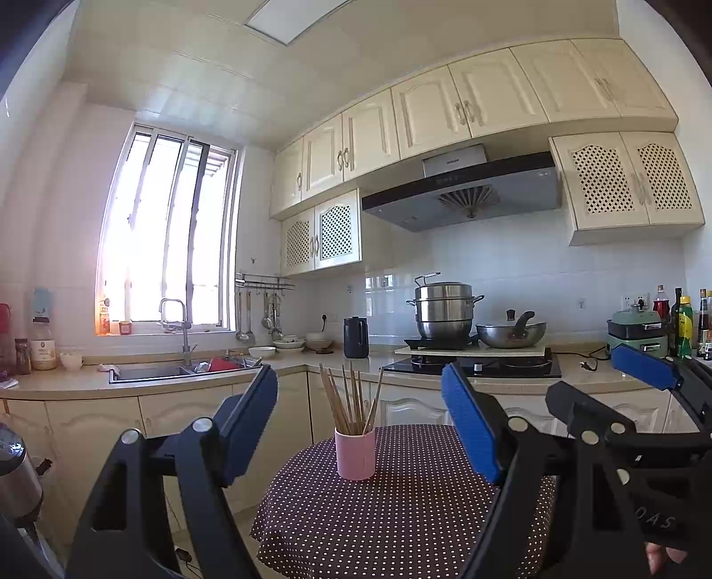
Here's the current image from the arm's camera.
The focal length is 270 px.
Q1. In this image, is the point at (402, 255) over 260 centimeters away from the camera? Answer yes or no.
A1. No

Q2. Is the pink cup @ (355, 452) more than 30 centimeters from where the picture was taken? Answer yes or no.
A2. Yes

Q3. Please estimate how far the point at (320, 131) lies from the pink cup @ (355, 452). Roughly is fine.
A3. 182 centimeters

Q4. Measure the straight-line distance from the point at (235, 218) to the point at (501, 267). Roughly is fine.
A4. 169 centimeters

Q5. If you stretched a string from the point at (341, 119) straight to the point at (402, 255), how long would it be? Roughly is fine.
A5. 97 centimeters

Q6. Does the point at (320, 131) lie beyond 400 centimeters of the camera? Answer yes or no.
A6. No

